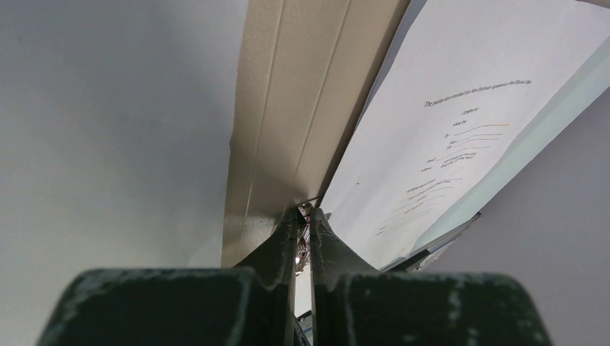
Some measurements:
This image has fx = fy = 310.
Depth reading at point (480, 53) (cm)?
13 cm

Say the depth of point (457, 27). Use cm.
11 cm

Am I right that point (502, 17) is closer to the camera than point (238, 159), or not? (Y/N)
N

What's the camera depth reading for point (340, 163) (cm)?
13 cm

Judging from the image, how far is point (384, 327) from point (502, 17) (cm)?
14 cm

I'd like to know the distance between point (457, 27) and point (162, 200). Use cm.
11 cm

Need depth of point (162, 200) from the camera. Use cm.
9 cm

